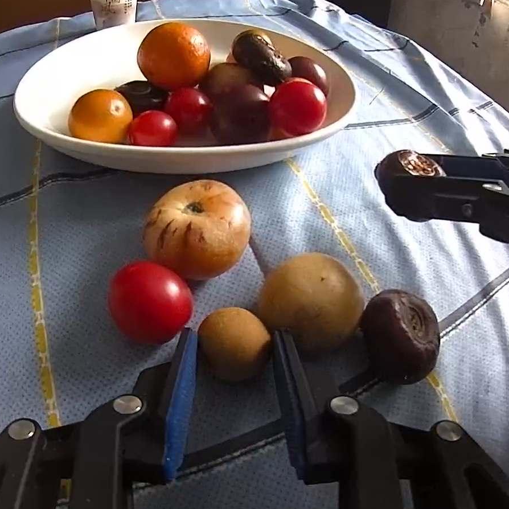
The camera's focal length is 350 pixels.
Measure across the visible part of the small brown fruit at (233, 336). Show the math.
Physical size ≈ 2.8 cm
Edge pixels: (231, 307), (238, 382)
Apparent size = √((238 - 231)² + (382 - 307)²) = 75 px
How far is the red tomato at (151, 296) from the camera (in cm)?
13.0
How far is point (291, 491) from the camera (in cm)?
10.5
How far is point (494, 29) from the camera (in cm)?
89.5
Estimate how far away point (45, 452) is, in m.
0.063
